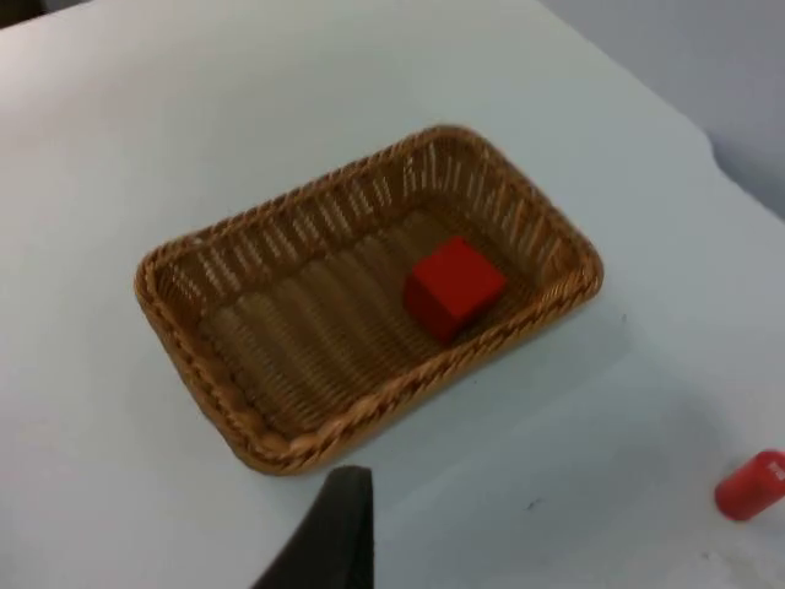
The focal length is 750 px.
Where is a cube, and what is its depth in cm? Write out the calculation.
Pixel: (454, 286)
Endpoints: (416, 318), (485, 257)
Apparent size = √((485 − 416)² + (318 − 257)²) = 92 px
Actual size ≈ 6.7 cm
Depth = focal length × actual size ÷ apparent size = 750 × 6.7 ÷ 92 = 54.6 cm
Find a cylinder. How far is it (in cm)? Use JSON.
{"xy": [751, 485], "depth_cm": 46.7}
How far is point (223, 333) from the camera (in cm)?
54.0
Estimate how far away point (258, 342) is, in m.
0.54
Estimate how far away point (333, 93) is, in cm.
70.8
